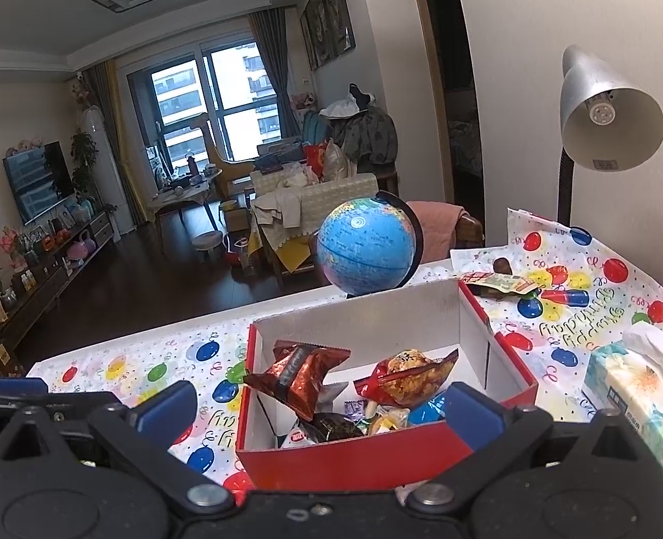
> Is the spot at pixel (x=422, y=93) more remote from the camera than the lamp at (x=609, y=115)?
yes
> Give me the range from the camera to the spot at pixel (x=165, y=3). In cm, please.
309.8 centimeters
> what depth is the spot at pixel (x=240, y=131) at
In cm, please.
469.1 centimeters
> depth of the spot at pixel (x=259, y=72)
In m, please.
4.412 meters
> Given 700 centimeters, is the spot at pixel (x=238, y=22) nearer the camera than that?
yes
